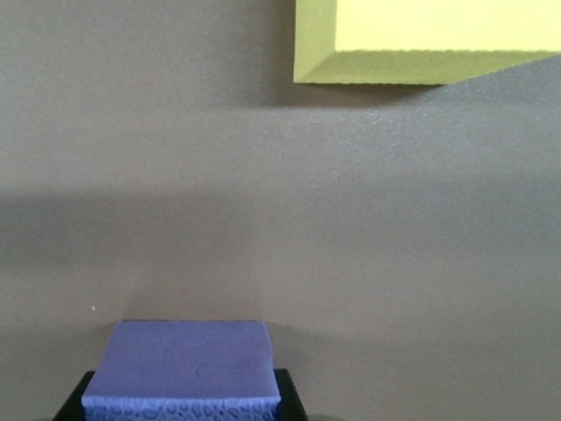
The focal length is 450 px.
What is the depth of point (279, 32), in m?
0.168
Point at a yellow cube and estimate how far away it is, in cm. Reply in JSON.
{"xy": [415, 13], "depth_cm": 11.2}
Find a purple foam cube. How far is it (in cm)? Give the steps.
Location: (181, 398)
Edges: (85, 412), (276, 412)
Size in the image = 276 - 85 = 191 px
Physical size ≈ 5.5 cm
Distance from the camera = focal length · physical size / size in the image = 450 · 5.5 / 191 = 13.0 cm
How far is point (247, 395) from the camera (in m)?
0.131
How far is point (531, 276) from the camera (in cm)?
18.5
